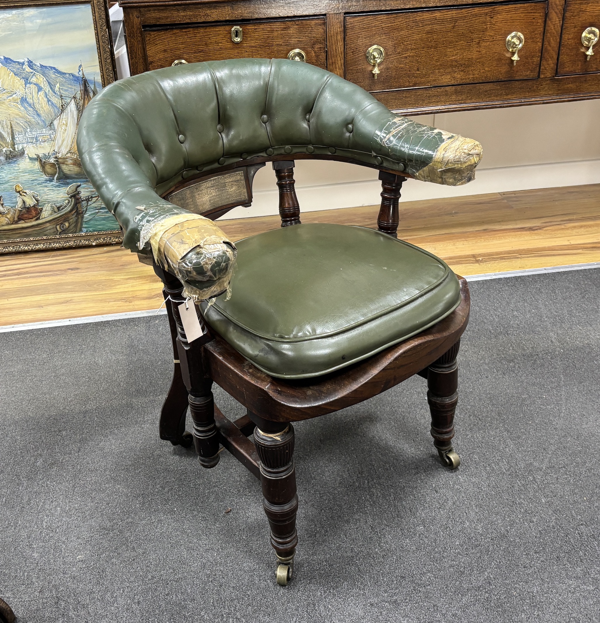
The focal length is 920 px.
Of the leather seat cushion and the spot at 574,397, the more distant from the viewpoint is the spot at 574,397.
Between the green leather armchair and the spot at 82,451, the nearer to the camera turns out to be the green leather armchair.
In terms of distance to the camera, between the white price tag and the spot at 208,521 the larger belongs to the spot at 208,521.
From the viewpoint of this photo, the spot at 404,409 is 6.7 ft away.
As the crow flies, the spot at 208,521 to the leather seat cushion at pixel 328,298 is 1.8 ft.
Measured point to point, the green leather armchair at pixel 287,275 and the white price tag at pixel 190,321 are 0.7 ft apart.
